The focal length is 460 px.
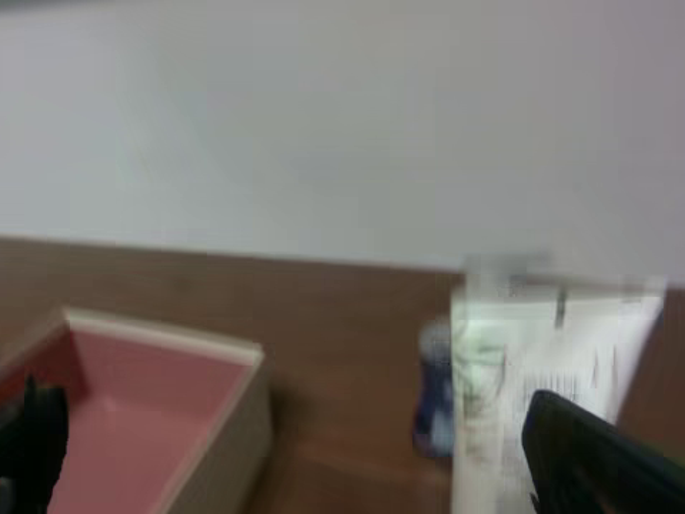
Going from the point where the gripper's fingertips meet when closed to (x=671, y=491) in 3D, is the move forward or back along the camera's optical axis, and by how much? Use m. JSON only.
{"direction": "back", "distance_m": 0.031}

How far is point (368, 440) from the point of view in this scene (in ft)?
1.239

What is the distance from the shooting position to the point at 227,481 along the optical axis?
28.8cm

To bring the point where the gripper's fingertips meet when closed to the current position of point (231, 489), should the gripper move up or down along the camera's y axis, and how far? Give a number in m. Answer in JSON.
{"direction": "down", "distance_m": 0.118}

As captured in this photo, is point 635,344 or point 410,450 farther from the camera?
point 410,450

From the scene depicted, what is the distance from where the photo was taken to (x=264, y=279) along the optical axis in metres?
0.619

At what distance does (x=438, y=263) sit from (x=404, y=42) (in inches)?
11.07

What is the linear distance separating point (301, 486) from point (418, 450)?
3.80 inches

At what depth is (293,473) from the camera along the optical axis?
0.347m

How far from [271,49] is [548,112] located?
0.327 meters

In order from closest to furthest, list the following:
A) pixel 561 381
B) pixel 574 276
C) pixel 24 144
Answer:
pixel 561 381 → pixel 574 276 → pixel 24 144

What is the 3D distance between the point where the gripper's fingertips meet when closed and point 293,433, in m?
0.311

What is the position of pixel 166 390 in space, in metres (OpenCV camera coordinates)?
(-0.152, 0.115, 0.385)

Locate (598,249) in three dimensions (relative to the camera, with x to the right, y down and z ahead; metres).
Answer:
(0.309, -0.010, 0.595)

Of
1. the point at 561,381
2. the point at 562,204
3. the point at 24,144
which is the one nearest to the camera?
the point at 561,381

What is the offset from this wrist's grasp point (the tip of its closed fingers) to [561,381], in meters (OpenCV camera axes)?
(0.092, 0.013, 0.089)

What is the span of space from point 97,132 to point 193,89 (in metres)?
0.174

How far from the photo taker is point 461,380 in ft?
0.611

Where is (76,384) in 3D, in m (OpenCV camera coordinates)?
(-0.238, 0.114, 0.390)

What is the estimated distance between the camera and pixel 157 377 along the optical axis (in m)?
0.380

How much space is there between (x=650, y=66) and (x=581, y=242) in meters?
0.200

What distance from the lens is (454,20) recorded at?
0.512 metres

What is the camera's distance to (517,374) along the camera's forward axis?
0.597ft

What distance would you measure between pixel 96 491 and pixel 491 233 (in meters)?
0.510

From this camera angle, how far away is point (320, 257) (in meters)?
0.669

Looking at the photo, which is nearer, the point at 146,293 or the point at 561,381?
the point at 561,381

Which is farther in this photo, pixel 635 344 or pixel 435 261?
pixel 435 261
